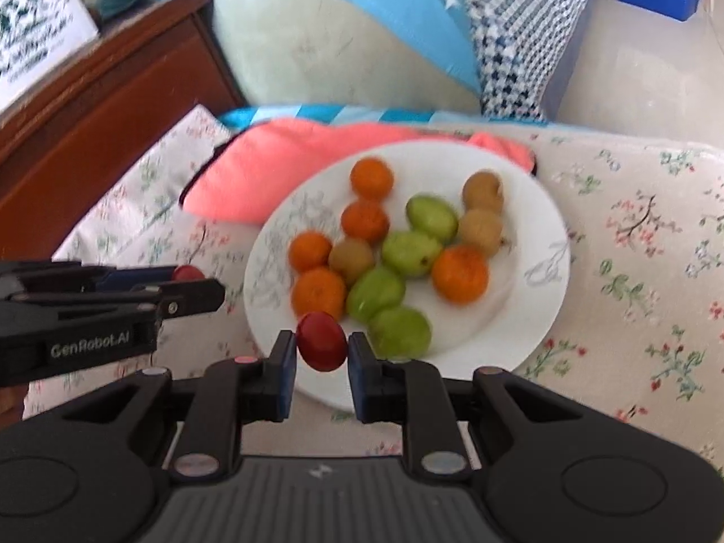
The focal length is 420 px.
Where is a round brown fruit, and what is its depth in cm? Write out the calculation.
Position in the image: (351, 256)
Endpoints: (335, 272), (368, 243)
Size in pixels = sqrt((368 - 335)^2 + (272 - 243)^2) = 44 px
Physical size: about 2.6 cm
Depth = focal length * physical size / size in pixels = 420 * 2.6 / 44 = 24.8 cm
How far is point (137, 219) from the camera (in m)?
0.414
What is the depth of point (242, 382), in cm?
9.2
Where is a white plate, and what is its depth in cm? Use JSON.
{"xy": [505, 325], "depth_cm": 20.3}
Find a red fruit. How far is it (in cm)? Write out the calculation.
Position in the image: (320, 335)
Endpoints: (317, 311), (326, 371)
Size in pixels = sqrt((326 - 317)^2 + (371 - 311)^2) = 61 px
Physical size: about 2.0 cm
Depth = focal length * physical size / size in pixels = 420 * 2.0 / 61 = 13.8 cm
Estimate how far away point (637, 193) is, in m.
0.236
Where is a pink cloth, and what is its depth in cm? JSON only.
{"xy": [273, 157], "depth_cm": 35.9}
